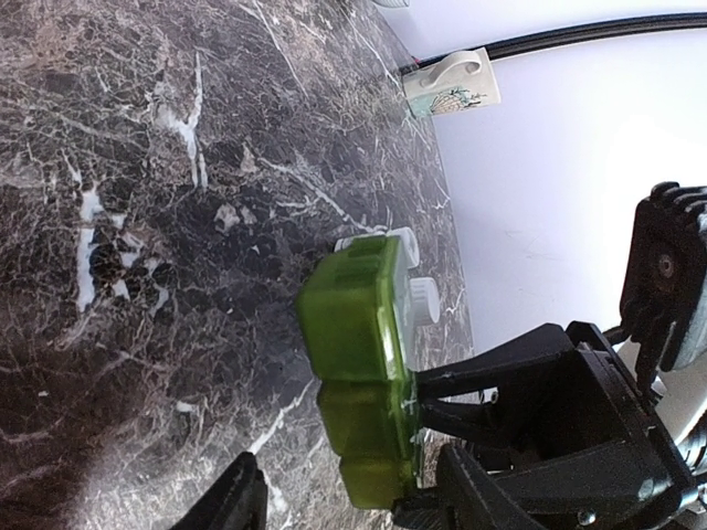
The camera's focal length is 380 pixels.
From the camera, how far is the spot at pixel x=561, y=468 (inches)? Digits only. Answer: 3.6
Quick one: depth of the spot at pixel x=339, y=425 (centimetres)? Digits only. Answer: 9.5
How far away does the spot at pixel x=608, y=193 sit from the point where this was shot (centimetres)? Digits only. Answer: 63.2
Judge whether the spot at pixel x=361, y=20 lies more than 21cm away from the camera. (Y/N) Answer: Y
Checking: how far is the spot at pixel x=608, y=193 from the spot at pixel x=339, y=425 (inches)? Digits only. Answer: 30.8
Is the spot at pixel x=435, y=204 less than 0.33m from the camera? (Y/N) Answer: N
